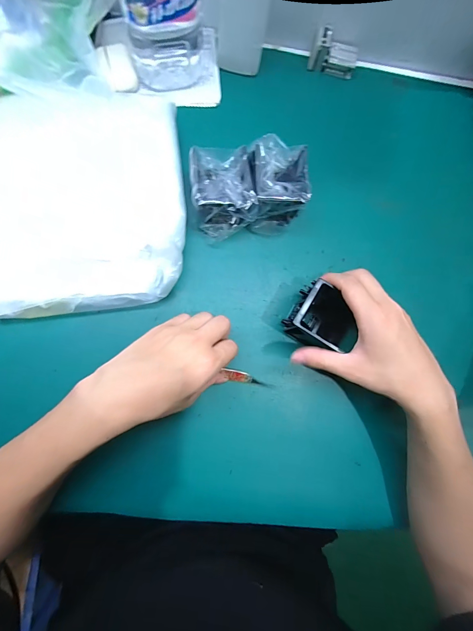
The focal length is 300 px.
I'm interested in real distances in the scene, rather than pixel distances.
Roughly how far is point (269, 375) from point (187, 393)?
0.12 meters

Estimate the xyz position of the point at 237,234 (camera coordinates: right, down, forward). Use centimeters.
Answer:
(0.2, -9.8, 36.8)

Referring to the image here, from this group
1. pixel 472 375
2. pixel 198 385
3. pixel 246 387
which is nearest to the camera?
pixel 198 385

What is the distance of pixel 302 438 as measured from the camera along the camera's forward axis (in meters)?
0.36

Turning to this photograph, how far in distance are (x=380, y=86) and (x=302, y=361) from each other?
1.266ft

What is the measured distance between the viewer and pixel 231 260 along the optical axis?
1.194 feet

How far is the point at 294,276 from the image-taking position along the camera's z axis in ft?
1.23

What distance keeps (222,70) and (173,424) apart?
0.44 meters

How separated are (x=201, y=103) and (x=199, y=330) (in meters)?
0.29

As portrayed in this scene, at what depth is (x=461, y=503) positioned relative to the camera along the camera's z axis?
0.29 meters

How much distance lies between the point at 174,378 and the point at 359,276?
0.667 feet

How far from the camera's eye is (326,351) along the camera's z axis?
11.64 inches

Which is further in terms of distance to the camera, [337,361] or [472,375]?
[472,375]

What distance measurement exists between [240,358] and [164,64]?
14.16 inches

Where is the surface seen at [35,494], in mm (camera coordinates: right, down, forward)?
(-165, 146, 248)

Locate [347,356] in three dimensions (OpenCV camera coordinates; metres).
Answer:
(0.106, 0.039, 0.289)

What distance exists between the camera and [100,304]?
1.087 feet

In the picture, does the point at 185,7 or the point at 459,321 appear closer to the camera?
the point at 185,7

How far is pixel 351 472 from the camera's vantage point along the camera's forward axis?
36.4 centimetres

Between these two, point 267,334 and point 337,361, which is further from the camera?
point 267,334

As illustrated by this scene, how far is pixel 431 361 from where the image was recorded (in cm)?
27.7

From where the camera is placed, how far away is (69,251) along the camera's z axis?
41.8cm

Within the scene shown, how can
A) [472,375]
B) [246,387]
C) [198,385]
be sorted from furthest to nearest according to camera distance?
[472,375] > [246,387] > [198,385]
